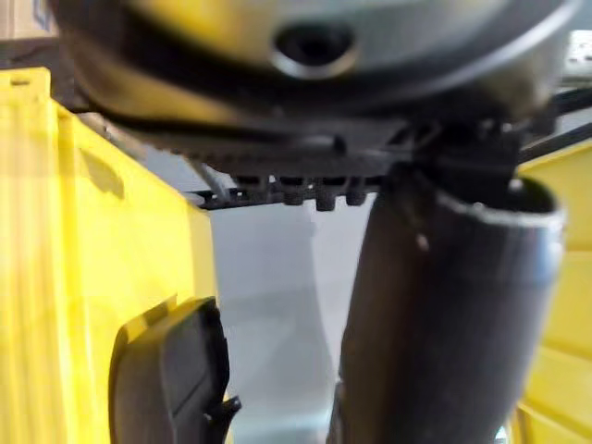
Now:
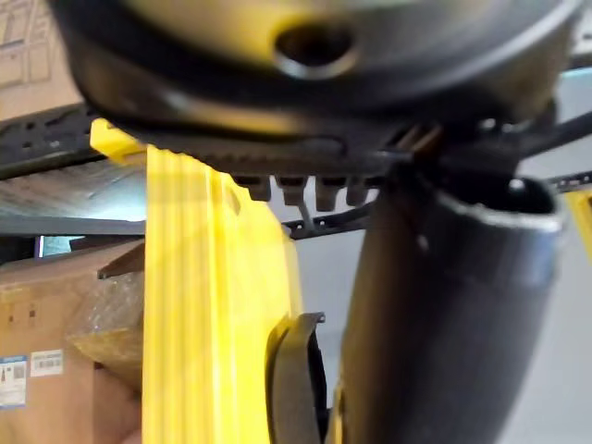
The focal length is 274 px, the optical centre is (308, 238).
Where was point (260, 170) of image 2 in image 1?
on the gripper
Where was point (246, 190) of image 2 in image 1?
[112, 187]
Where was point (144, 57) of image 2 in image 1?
on the gripper
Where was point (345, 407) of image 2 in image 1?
on the gripper
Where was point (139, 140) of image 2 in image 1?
on the gripper
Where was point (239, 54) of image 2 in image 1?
on the gripper
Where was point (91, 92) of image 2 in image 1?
on the gripper
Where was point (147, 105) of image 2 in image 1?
on the gripper
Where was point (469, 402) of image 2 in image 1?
on the gripper
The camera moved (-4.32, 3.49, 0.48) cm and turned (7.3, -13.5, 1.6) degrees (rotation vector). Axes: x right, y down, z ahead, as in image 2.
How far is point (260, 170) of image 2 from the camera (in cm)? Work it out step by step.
Same point in image 1: it moves with the camera, so can't triangulate
Depth by eye ≈ 6.9 cm
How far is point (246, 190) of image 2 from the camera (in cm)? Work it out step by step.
Same point in image 1: (112, 187)
Lens distortion: small
Without the rotation = (112, 187) rotated by (-7.3, 13.5, -1.6) degrees = (198, 231)
Disparity in x = 198 - 246 = -48 px
Pixels from centre = 198 - 308 = -110 px
Depth = (focal length · move right - pixels from centre · move ahead) / disparity = (274 · (-4.32) - (-110) · 0.48) / (-48) = (-1183.68 - (-52.8)) / (-48) = -1130.88 / (-48) = 23.6 cm
